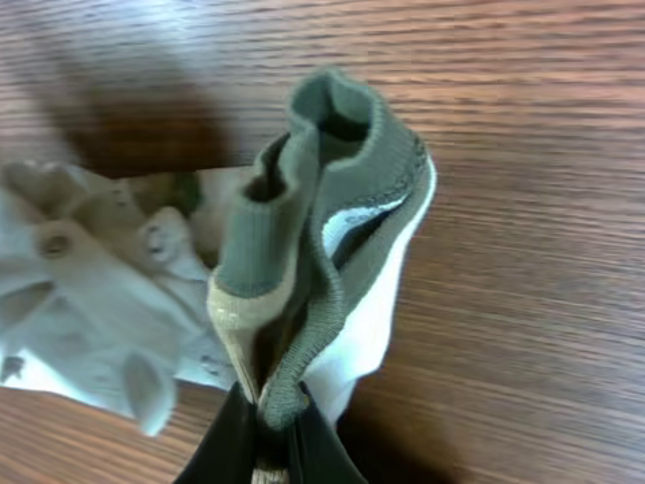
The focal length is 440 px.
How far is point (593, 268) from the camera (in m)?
0.121
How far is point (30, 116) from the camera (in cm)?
18.8
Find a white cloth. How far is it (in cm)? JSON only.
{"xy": [98, 331], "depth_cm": 15.0}
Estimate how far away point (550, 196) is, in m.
0.120
